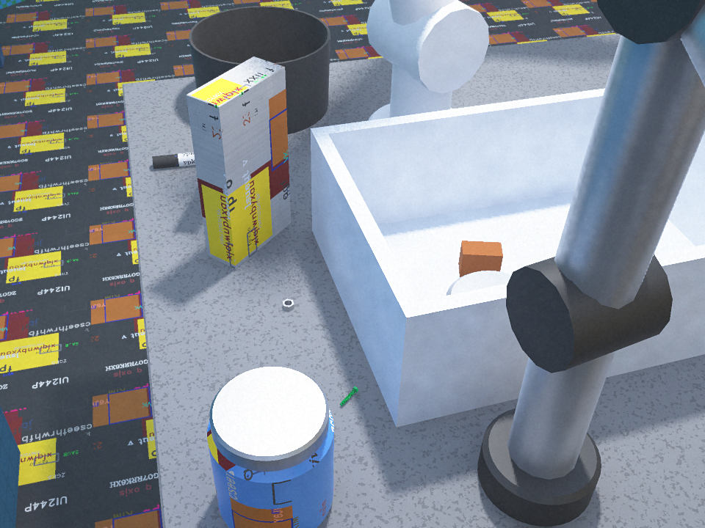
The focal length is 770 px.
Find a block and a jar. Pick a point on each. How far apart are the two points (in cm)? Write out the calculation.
Block: at (479, 257), depth ≈ 71.6 cm
Jar: at (272, 449), depth ≈ 46.4 cm
Gap across the image ≈ 20.6 cm
Depth gap = 71.6 − 46.4 = 25.2 cm
Straight-line distance = √(gap across the image² + depth gap²) = √(20.6² + 25.2²) = 32.5 cm
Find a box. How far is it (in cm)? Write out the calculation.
Position in the image: (241, 158)
Opposite edges: (235, 67), (242, 262)
Size in pixels = √((242 − 235)² + (262 − 67)²) = 195 px
Real size ≈ 18.5 cm
Depth = focal length × real size ÷ size in pixels = 770 × 18.5 ÷ 195 = 73.1 cm
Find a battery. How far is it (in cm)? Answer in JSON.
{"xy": [173, 160], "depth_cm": 86.4}
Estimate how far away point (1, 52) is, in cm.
263.5
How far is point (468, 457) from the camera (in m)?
0.581
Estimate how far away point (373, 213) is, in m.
0.781
